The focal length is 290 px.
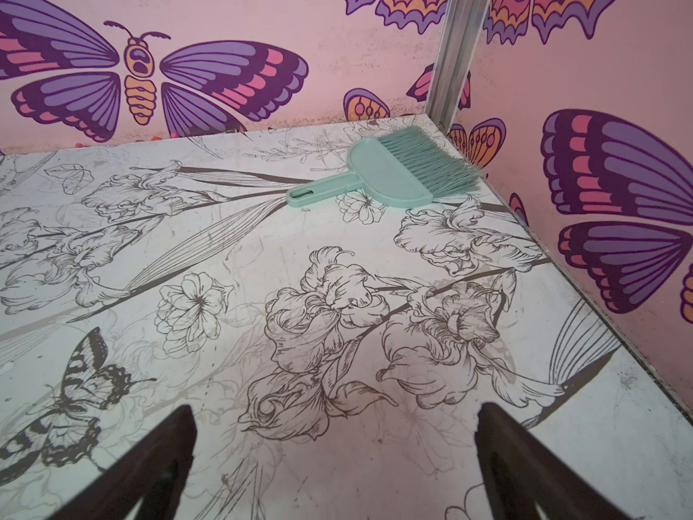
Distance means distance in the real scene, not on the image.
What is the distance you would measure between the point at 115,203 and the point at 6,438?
0.192m

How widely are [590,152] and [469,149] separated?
0.154 meters

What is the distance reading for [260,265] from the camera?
0.241 metres

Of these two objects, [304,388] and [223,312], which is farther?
[223,312]

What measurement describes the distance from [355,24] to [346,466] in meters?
0.425

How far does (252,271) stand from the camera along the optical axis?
23.6 cm

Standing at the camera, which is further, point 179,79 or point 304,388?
point 179,79

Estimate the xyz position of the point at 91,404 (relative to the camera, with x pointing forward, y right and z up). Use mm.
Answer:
(170, -152, -81)

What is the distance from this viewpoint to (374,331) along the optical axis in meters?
0.210

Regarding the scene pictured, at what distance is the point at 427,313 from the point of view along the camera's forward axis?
22.1 centimetres

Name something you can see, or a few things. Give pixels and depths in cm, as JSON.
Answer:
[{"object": "green hand brush", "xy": [392, 173], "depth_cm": 31.9}]

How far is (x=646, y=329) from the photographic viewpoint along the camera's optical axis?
0.245 metres

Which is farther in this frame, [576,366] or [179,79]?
[179,79]

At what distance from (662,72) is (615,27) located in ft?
0.180

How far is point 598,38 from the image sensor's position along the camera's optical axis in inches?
10.20

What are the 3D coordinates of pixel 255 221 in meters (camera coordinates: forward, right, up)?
(0.273, -0.086, 0.034)

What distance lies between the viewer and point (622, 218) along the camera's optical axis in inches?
9.97

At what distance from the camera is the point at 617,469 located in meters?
0.167
